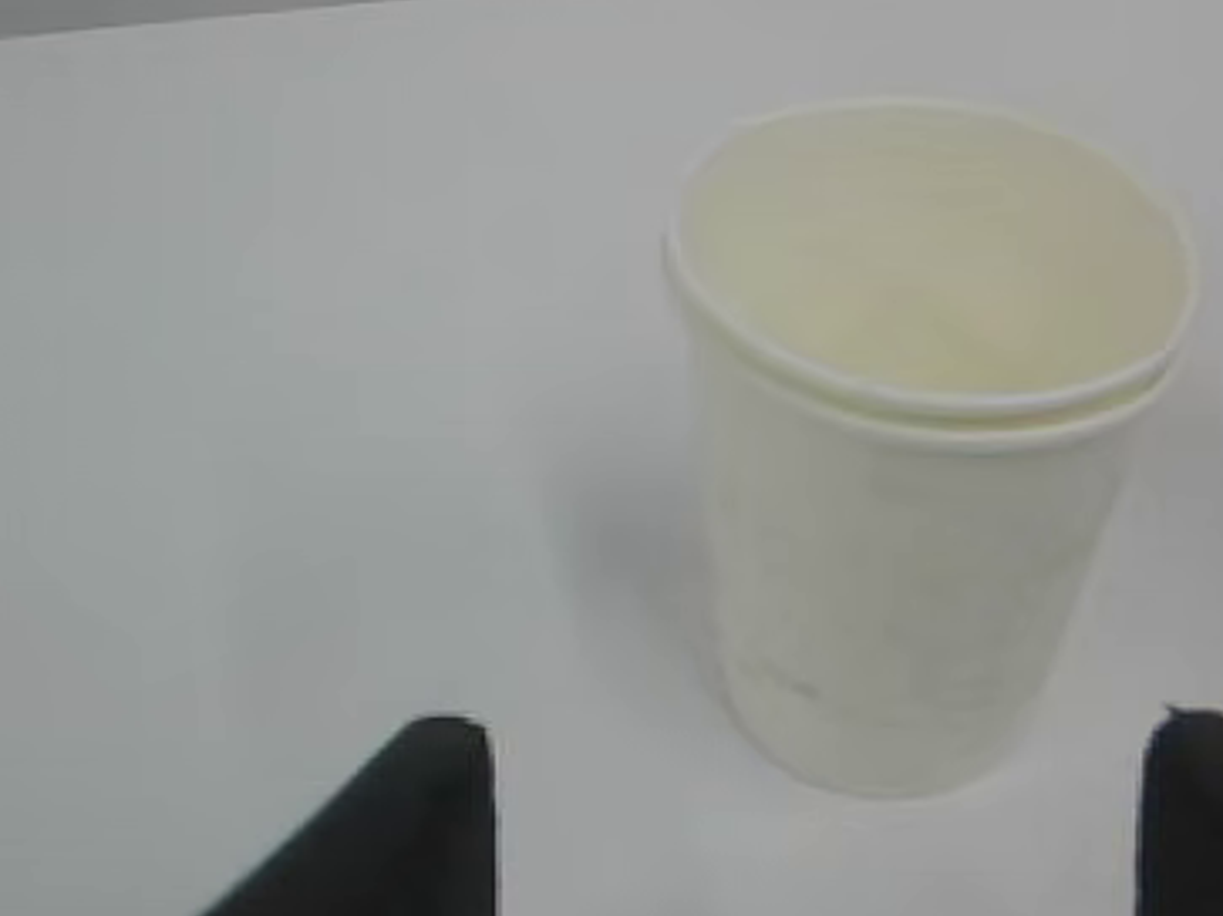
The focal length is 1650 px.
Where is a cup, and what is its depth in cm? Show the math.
Location: (934, 298)
Endpoints: (746, 729), (996, 111)
Span in pixels = sqrt((996 - 746)^2 + (729 - 111)^2) = 667 px
Actual span ≈ 10.3 cm
Depth = focal length * actual span / span in pixels = 1650 * 10.3 / 667 = 25.5 cm
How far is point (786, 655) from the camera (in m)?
0.239
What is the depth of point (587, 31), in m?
0.447
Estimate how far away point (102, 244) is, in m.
0.363
